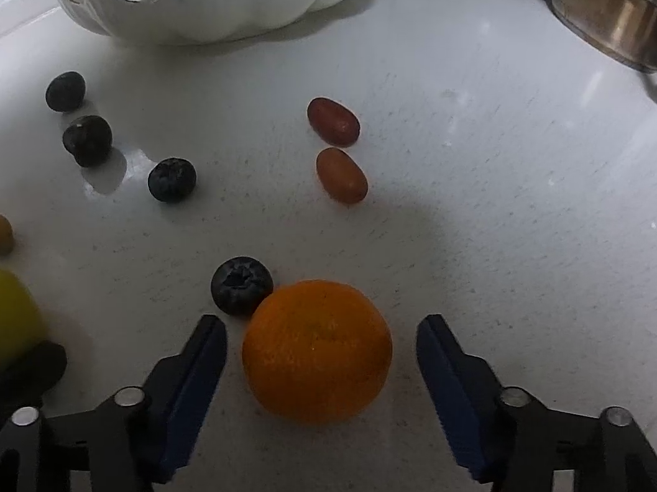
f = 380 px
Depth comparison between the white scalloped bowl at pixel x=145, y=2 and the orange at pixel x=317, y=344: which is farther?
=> white scalloped bowl
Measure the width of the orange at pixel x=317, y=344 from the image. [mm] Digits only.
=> 43
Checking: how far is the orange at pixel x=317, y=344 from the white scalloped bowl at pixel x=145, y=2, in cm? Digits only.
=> 19.6
